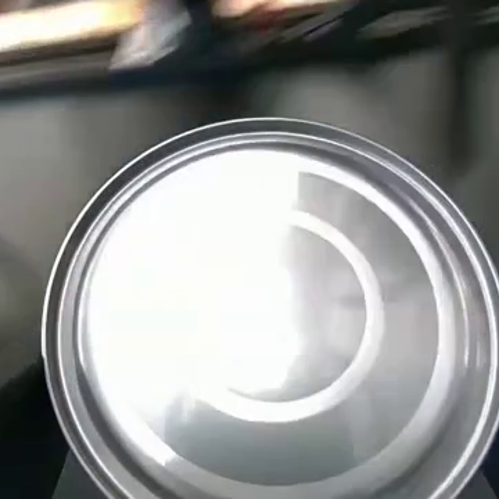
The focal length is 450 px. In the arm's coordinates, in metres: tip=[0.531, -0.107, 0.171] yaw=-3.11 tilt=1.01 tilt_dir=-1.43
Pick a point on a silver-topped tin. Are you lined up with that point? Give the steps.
Silver-topped tin: pixel (277, 305)
Spot straight below the gripper: (265, 332)
Gap right in the image ≈ 0.004 m
Gap up in the image ≈ -0.001 m
Image right, in the arm's axes = (cos(yaw), sin(yaw)) = (cos(-3.11), sin(-3.11)) = (-1.000, -0.032)
Image up, in the arm's axes = (-sin(yaw), cos(yaw)) = (0.032, -1.000)
Move = gap right × image right + gap up × image up = 0.004 × (-1.000, -0.032) + (-0.001) × (0.032, -1.000) = (-0.004, 0.001) m
Target = tip + move = (0.531, -0.107) + (-0.004, 0.001) = (0.527, -0.106) m
Distance to move = √((-0.004)² + 0.001²) = 0.004 m
Lined up (within 0.02 m)? 0.004 < 0.02, so yes
